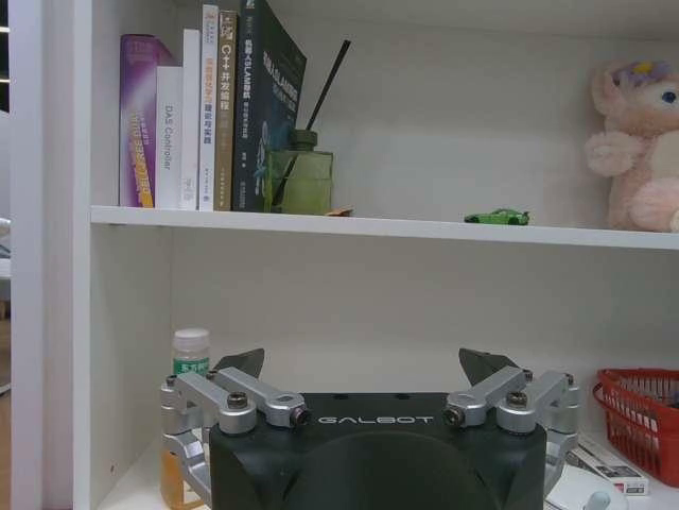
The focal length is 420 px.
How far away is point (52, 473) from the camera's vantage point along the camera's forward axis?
0.716 meters

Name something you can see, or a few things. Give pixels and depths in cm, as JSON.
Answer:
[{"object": "bottle", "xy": [192, 352], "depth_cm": 48.2}, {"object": "tiny green toy car", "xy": [497, 216], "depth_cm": 54.4}]

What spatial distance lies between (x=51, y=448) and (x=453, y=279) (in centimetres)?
74.5

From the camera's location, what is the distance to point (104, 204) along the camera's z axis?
18.43 inches

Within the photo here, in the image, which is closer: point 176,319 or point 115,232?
point 115,232

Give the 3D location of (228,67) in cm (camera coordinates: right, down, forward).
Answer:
(-13.1, -22.5, 48.4)

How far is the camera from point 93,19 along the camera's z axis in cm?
43.1

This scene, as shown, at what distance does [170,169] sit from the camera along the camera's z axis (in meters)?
0.496

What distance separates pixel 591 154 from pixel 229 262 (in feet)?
1.893

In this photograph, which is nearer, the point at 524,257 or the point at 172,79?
the point at 172,79

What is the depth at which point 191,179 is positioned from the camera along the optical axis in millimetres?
492

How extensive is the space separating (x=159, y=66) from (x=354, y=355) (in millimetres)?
505

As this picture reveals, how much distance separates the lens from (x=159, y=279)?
63.8 centimetres

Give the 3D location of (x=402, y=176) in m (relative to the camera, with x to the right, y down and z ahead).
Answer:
(0.102, -0.138, 0.688)

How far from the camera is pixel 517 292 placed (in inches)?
27.97

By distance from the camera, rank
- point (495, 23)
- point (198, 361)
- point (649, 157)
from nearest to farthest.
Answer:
point (198, 361) → point (649, 157) → point (495, 23)

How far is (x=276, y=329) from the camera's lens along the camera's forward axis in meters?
0.699

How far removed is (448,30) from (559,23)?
0.168 metres
